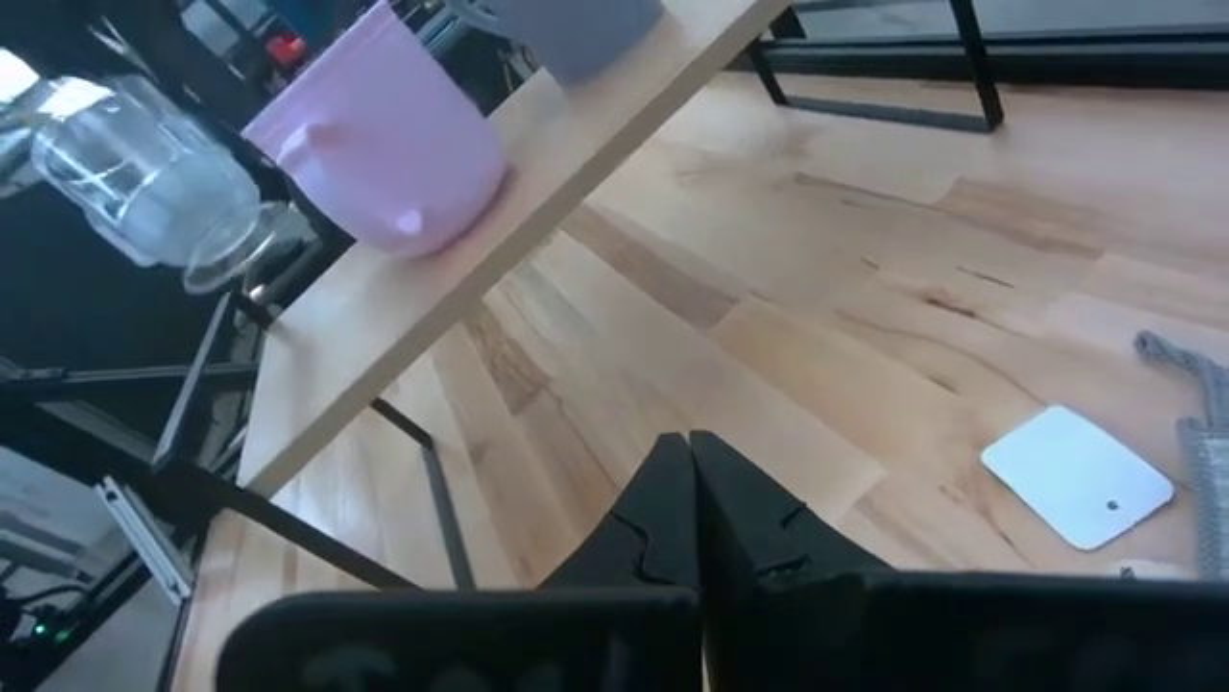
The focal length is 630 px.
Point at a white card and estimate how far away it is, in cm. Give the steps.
Location: (1078, 477)
Edges: (1038, 516), (1112, 436)
Size in the image = √((1112 - 1038)² + (516 - 436)²) = 109 px
True size ≈ 3.8 cm
Distance from the camera = focal length · true size / size in the image = 630 · 3.8 / 109 = 22.0 cm
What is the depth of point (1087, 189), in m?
0.285
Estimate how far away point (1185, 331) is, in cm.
22.4
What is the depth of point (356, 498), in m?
0.516
